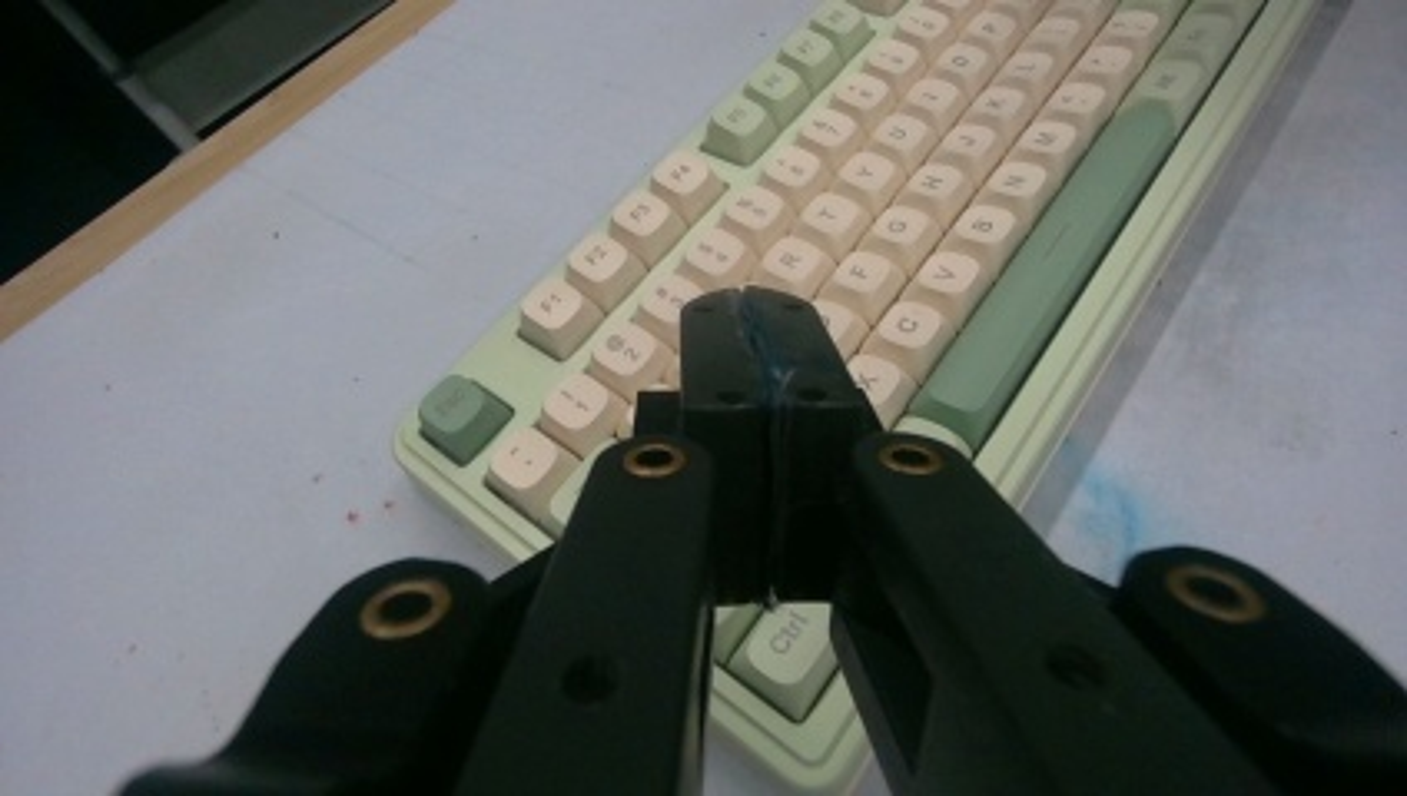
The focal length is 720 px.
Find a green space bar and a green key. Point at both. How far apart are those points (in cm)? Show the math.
Green space bar: pixel (980, 373), depth ≈ 16.6 cm
Green key: pixel (466, 416), depth ≈ 18.2 cm
Offset across the image ≈ 12.4 cm
Depth offset = 18.2 - 16.6 = 1.6 cm
Straight-line distance = √(offset across the image² + depth offset²) = √(12.4² + 1.6²) = 12.5 cm
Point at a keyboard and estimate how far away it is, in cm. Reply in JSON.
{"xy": [944, 174], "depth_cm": 20.0}
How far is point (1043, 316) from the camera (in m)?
0.171
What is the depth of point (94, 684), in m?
0.206
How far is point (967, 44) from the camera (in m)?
0.230
